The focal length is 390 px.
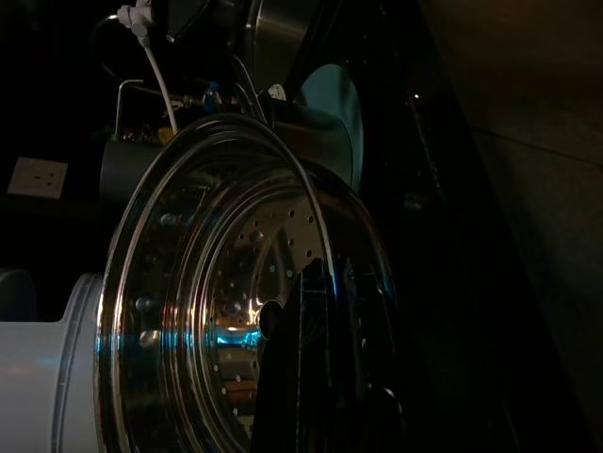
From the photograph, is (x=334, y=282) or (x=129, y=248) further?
(x=129, y=248)

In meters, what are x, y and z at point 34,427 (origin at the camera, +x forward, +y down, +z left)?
(0.369, 0.196, 0.260)

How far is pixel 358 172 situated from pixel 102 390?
219 millimetres

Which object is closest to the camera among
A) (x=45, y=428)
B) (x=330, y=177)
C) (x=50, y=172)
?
(x=330, y=177)

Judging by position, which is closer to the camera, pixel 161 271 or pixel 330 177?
pixel 330 177

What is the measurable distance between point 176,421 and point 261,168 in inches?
5.24

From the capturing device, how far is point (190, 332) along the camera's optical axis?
20.9 cm

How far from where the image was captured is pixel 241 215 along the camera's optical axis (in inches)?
8.07

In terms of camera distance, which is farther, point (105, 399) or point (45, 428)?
point (45, 428)

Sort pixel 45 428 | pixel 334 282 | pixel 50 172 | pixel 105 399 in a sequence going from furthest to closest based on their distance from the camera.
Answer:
pixel 50 172 → pixel 45 428 → pixel 105 399 → pixel 334 282

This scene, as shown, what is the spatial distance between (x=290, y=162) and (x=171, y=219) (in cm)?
11.0

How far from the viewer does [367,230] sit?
0.381 feet

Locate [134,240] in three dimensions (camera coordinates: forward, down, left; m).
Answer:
(0.201, 0.008, 0.089)

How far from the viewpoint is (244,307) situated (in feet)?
0.68

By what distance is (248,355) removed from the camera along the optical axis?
0.651 ft

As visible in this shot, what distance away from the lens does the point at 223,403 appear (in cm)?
19.5

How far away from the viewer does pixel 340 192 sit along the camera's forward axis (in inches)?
4.76

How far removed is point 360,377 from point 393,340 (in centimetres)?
1.1

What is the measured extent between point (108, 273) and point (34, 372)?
10.89 inches

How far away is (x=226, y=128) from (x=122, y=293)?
0.10m

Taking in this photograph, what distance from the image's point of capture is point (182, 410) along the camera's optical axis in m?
0.20

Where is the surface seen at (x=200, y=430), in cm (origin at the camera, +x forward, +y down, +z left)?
(19.0, 10.2, 5.2)

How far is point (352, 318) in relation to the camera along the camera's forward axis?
78 mm
